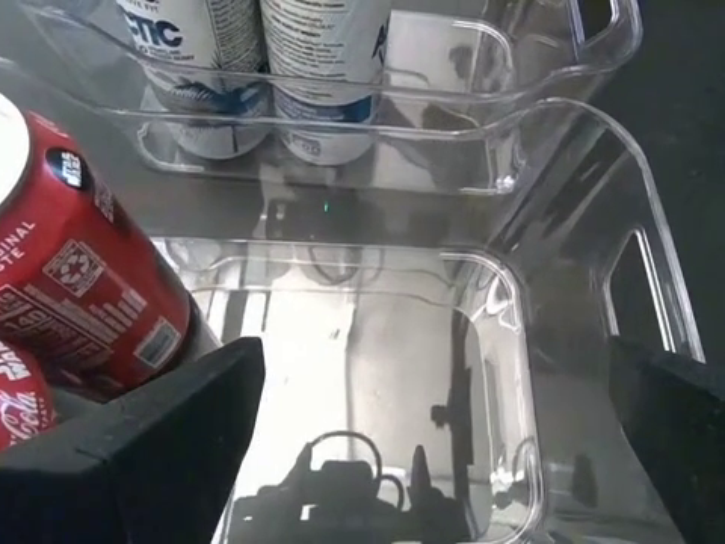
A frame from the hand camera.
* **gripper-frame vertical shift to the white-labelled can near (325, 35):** 3.1 in up
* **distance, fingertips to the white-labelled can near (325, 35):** 6.0 in
